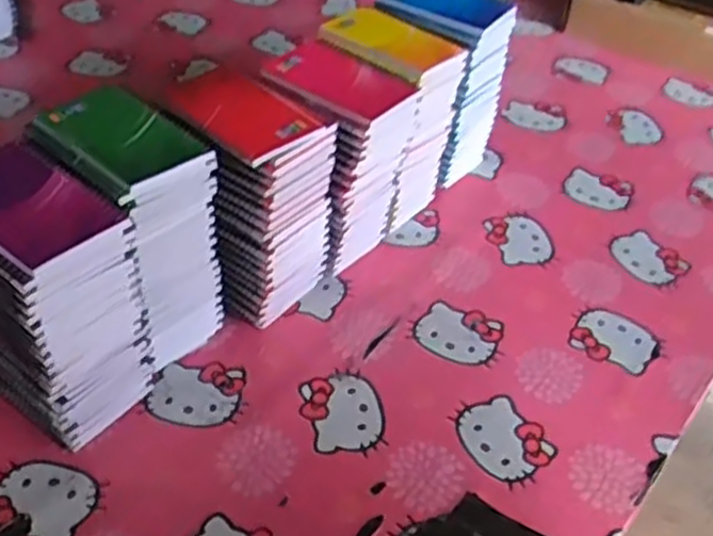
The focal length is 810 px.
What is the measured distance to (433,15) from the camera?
2.846ft

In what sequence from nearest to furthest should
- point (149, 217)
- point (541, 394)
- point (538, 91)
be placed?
point (149, 217) < point (541, 394) < point (538, 91)

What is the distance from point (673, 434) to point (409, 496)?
0.258 meters

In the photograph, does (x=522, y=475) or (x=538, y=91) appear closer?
(x=522, y=475)

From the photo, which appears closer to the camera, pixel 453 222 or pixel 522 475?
pixel 522 475

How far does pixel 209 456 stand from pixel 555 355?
13.67 inches

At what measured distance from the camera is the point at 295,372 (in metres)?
0.747

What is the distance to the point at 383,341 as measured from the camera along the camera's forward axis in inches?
31.12

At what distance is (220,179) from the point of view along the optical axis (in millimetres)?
675

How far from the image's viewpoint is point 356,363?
0.768 metres

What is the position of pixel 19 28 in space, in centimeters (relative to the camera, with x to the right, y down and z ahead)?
(-48.5, -34.6, 115.8)

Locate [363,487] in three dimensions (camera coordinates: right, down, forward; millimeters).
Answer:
(6, 180, 664)

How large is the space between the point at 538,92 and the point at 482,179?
0.919 feet

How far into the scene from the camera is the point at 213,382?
728 mm

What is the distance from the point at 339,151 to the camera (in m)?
0.730

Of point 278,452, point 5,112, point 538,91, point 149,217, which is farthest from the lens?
point 538,91

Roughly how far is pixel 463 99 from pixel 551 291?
0.232 metres

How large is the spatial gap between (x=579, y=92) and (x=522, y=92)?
110 millimetres

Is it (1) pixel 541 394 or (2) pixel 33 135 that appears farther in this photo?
(1) pixel 541 394

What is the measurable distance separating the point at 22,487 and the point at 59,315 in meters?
0.165

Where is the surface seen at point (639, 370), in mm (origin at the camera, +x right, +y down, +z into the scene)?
(278, 101, 807)

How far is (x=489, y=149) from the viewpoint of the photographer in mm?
1034

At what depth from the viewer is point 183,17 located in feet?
3.991
